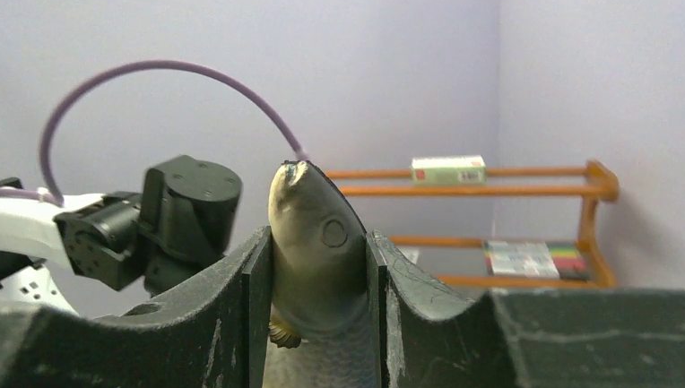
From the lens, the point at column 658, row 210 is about 22.0 inches away.
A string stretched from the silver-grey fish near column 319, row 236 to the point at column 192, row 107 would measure 29.6 inches.
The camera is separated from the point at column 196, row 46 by 29.6 inches.
